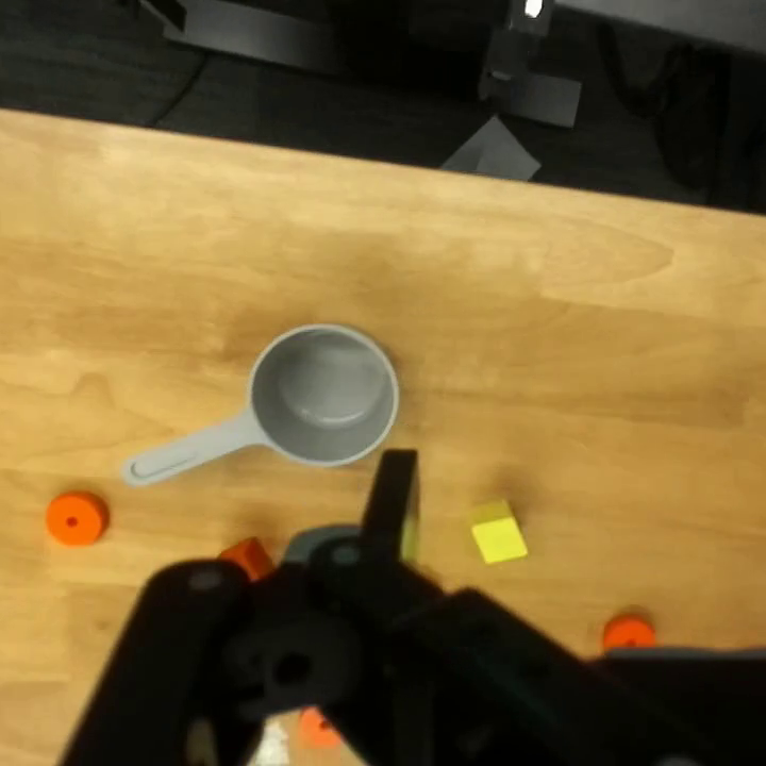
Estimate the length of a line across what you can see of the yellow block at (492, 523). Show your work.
Physical span ≈ 4.0 cm
Edge pixels: (484, 503), (507, 561)
Span in the image = √((507 − 484)² + (561 − 503)²) = 62 px
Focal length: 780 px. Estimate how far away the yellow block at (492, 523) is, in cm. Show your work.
Depth = focal length × physical span / span in the image = 780 × 4.0 / 62 = 50.3 cm
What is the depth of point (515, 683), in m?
0.082
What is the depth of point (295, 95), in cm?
113.8
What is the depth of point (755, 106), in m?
1.116
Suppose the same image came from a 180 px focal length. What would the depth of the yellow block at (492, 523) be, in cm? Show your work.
Depth = focal length × physical span / span in the image = 180 × 4.0 / 62 = 11.6 cm
